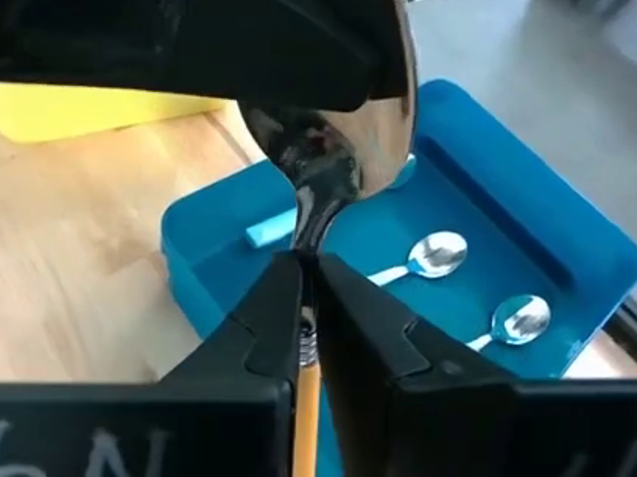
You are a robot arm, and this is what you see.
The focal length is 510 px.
(1) Between the blue bin @ <483, 190> and the image centre, which has the larger pixel x-coordinate, the object or the centre?
Solution: the object
(2) If the photo were flipped vertically, which side would the blue bin @ <483, 190> be on, left or right?
Solution: right
